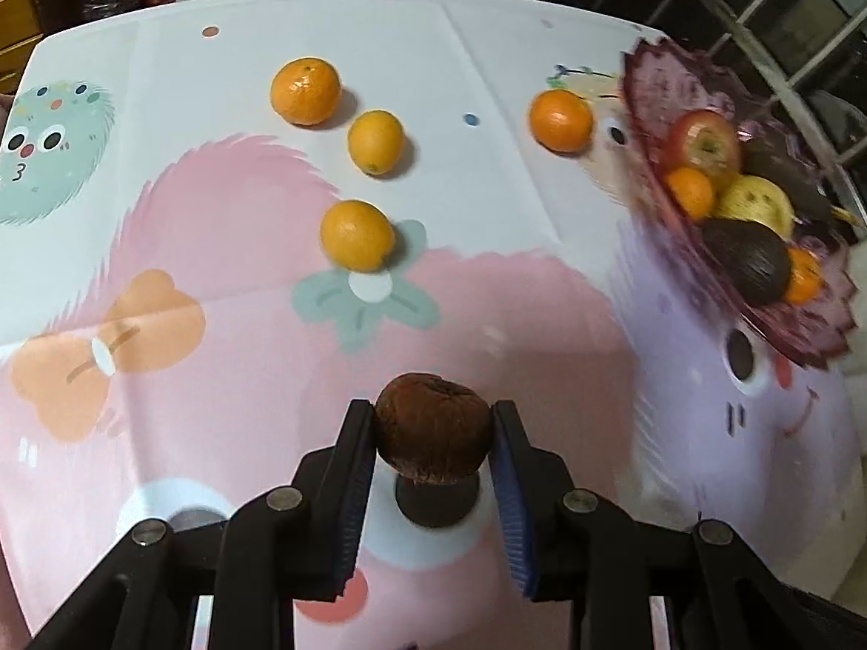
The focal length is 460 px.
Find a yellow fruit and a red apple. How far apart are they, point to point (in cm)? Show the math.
Yellow fruit: pixel (355, 234), depth ≈ 20.4 cm
Red apple: pixel (705, 143), depth ≈ 26.9 cm
Gap across the image ≈ 24.8 cm
Depth gap = 26.9 − 20.4 = 6.5 cm
Total distance = √(gap across the image² + depth gap²) = √(24.8² + 6.5²) = 25.6 cm
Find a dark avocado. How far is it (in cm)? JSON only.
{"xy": [750, 254], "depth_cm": 23.3}
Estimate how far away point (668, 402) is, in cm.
24.7
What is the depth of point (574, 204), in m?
0.281
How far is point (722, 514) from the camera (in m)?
0.230
